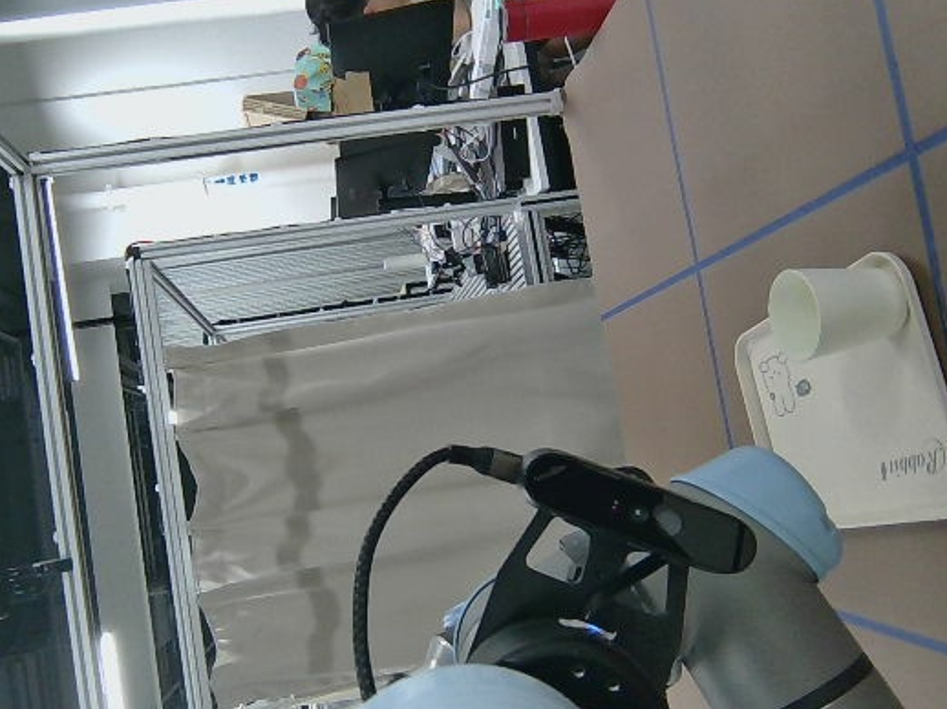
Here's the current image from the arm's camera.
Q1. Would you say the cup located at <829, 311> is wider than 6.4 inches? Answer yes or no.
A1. No

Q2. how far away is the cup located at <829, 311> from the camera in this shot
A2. 65.4 centimeters

